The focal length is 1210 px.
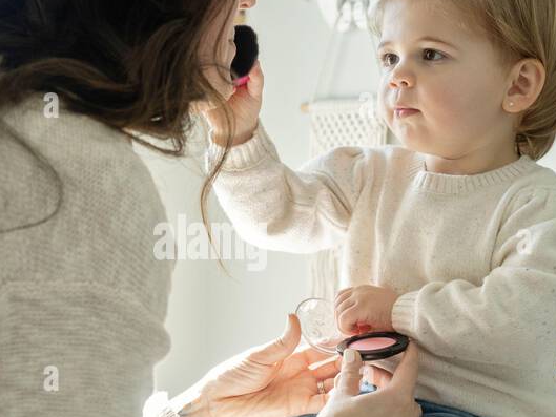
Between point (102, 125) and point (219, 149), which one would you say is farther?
point (219, 149)

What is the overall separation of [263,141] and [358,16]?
534 mm

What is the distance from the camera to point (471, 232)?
4.39ft

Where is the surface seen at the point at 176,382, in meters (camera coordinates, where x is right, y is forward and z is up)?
(-0.21, 2.47, -0.36)

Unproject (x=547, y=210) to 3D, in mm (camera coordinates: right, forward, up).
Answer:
(280, 1284, -3)

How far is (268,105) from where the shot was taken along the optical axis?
7.35 ft

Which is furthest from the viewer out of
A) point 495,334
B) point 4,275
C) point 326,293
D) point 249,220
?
point 326,293

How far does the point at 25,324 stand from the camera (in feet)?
2.39

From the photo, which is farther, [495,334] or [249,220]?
[249,220]

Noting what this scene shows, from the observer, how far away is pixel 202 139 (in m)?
1.94

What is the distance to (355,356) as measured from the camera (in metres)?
1.22

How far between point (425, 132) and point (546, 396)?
12.3 inches

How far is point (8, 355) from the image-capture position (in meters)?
0.73

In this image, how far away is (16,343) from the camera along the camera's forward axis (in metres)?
0.73

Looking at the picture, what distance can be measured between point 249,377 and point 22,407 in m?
0.64

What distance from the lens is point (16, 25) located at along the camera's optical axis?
85cm

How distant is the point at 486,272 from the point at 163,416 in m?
0.38

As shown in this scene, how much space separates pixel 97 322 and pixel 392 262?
70cm

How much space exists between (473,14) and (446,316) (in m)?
0.33

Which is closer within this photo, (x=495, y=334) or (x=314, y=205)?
(x=495, y=334)

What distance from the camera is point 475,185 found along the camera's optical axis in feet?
4.47

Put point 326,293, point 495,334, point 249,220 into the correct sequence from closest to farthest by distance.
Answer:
point 495,334
point 249,220
point 326,293

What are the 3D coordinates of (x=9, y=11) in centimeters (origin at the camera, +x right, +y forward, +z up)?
(-19, 85, 14)
